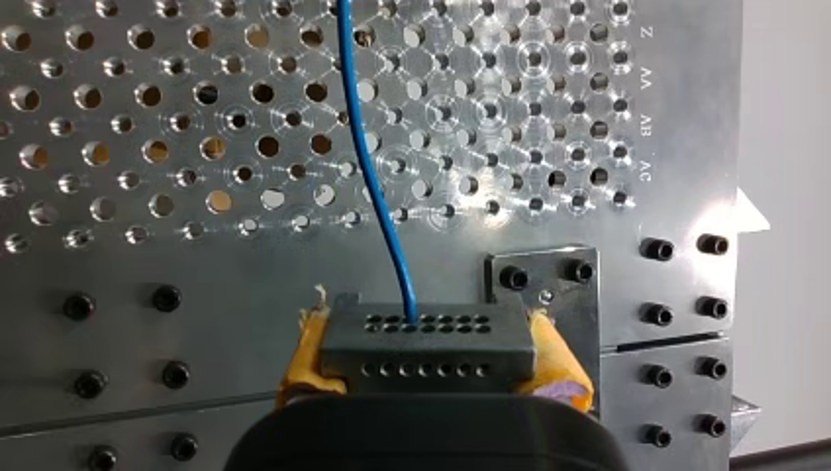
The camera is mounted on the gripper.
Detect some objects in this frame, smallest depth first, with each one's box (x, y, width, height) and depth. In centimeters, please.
1. small metal plate: [321, 296, 214, 96]; 10.8 cm
2. black bolt: [63, 292, 33, 30]; 21.8 cm
3. black bolt: [73, 371, 35, 29]; 22.3 cm
4. black bolt: [151, 285, 31, 27]; 22.4 cm
5. black bolt: [163, 361, 27, 30]; 22.9 cm
6. black bolt: [171, 434, 27, 27]; 23.4 cm
7. black bolt: [500, 265, 29, 25]; 24.8 cm
8. black bolt: [566, 261, 30, 24]; 25.7 cm
9. small metal plate: [484, 247, 118, 144]; 26.0 cm
10. black bolt: [641, 239, 33, 22]; 26.8 cm
11. black bolt: [643, 304, 31, 24]; 27.2 cm
12. black bolt: [647, 365, 25, 24]; 27.6 cm
13. black bolt: [698, 234, 31, 21]; 27.7 cm
14. black bolt: [696, 296, 33, 24]; 27.9 cm
15. small metal plate: [602, 338, 129, 133]; 28.0 cm
16. black bolt: [645, 426, 27, 21]; 28.1 cm
17. black bolt: [698, 357, 31, 24]; 28.3 cm
18. black bolt: [700, 414, 27, 24]; 28.8 cm

